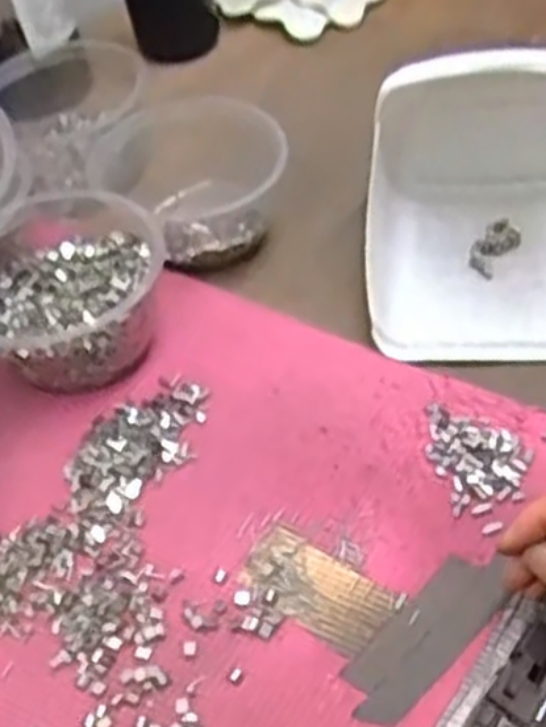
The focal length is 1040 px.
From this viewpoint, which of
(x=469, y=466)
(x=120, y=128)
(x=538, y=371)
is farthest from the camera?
(x=120, y=128)

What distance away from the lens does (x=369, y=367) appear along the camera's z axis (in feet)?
1.84

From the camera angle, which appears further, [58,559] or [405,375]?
[405,375]

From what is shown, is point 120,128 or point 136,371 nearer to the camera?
point 136,371

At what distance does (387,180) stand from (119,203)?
0.539ft

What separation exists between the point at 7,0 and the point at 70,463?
1.244ft

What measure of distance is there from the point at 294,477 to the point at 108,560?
0.10 m

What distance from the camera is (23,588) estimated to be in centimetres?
49.6

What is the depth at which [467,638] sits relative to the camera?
44.3 cm

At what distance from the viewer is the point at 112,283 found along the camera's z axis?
56.7 cm

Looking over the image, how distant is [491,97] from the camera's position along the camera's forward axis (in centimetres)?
61.0

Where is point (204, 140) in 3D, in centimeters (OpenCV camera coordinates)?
(-4.1, -13.9, 68.2)

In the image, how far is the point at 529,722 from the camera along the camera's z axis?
15.93 inches

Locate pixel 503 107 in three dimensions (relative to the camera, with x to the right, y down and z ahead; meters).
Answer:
(0.134, -0.148, 0.614)

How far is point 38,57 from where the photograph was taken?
2.492 ft

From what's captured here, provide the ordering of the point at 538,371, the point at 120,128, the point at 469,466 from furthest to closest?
the point at 120,128, the point at 538,371, the point at 469,466

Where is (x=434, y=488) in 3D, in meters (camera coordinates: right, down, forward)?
(0.078, 0.060, 0.498)

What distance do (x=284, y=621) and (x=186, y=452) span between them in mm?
114

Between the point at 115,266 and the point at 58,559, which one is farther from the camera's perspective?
the point at 115,266

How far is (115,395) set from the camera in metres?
0.57

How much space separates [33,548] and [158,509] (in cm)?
6.2

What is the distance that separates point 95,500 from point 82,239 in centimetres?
15.8

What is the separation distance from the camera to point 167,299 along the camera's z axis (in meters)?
0.62
